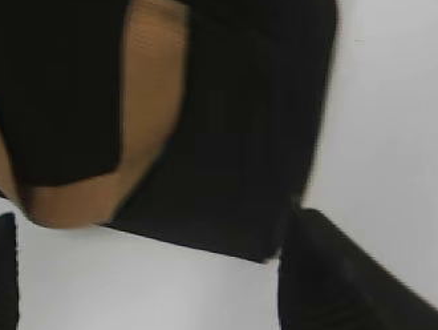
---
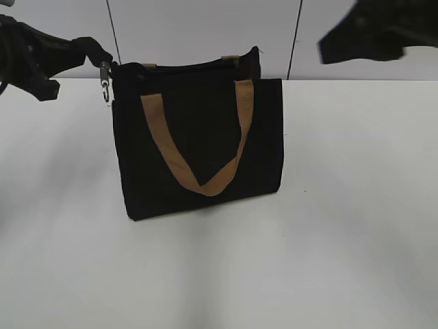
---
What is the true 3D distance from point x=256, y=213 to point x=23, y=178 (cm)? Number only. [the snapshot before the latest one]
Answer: 13.3
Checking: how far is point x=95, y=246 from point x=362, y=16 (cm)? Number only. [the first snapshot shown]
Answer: 22.8
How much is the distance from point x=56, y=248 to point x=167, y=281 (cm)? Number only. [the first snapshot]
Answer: 7.4
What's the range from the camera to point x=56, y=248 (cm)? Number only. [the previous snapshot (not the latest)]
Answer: 40.5
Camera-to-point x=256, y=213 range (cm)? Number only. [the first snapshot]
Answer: 37.6
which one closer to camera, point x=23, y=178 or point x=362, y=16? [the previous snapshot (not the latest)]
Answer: point x=23, y=178
